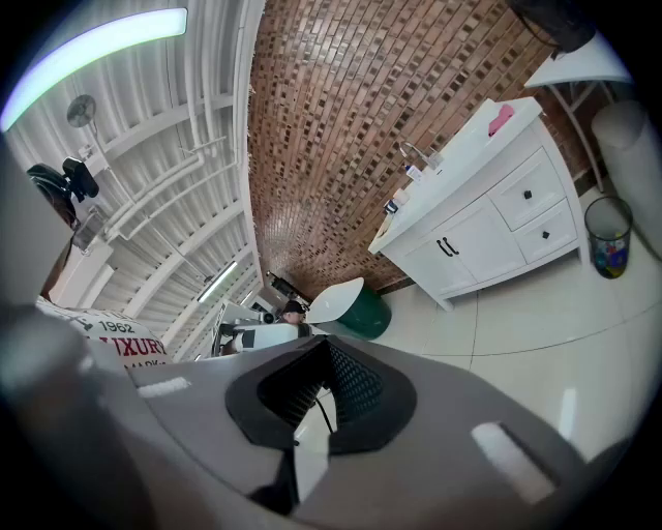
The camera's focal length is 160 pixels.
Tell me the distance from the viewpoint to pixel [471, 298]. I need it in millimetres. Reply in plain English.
936 millimetres.
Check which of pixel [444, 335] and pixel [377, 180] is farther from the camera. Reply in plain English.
That would be pixel [377, 180].
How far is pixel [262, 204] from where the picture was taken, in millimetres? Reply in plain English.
About 2658 millimetres from the camera.
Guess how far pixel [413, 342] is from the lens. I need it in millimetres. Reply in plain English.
Around 1184 millimetres.
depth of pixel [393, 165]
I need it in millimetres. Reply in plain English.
Roughly 1076 millimetres.
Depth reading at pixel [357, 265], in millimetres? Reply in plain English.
Looks like 2266 millimetres.
